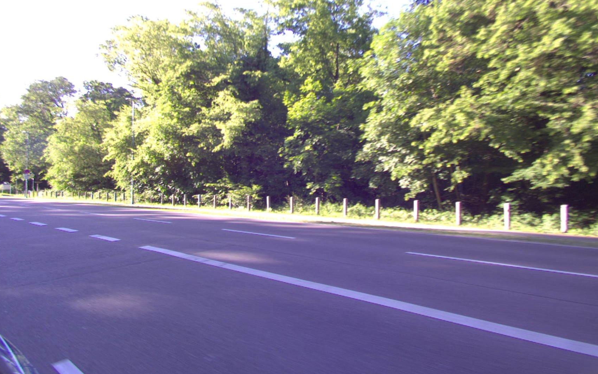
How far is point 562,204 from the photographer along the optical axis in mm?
13922

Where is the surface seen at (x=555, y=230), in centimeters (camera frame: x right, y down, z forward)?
(819, 135, 1151)

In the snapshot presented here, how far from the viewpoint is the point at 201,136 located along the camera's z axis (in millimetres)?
23643

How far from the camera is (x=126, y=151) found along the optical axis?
92.1ft

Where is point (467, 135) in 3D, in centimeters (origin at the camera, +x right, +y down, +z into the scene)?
(535, -161, 1124)

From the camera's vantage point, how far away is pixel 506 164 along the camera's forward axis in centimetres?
1414

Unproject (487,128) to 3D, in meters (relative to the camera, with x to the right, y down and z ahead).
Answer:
(6.72, -2.04, 12.71)

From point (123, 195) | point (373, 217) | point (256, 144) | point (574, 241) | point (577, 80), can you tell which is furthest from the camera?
point (123, 195)

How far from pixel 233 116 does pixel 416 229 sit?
1574 cm

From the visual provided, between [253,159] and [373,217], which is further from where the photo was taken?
[253,159]

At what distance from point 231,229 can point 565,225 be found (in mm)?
11270

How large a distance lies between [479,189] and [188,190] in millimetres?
19570

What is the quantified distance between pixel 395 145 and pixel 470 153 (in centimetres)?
294

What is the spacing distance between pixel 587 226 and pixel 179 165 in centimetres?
2368

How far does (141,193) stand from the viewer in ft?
92.2

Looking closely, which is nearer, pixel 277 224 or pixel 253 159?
pixel 277 224

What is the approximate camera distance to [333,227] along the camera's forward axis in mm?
10968

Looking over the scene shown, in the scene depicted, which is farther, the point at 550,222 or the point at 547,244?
the point at 550,222

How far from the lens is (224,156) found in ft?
84.4

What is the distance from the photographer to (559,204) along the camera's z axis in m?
14.3

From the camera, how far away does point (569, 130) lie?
11105 millimetres

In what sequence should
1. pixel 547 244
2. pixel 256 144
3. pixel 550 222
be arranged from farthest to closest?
pixel 256 144, pixel 550 222, pixel 547 244

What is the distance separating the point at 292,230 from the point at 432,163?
8.17 meters
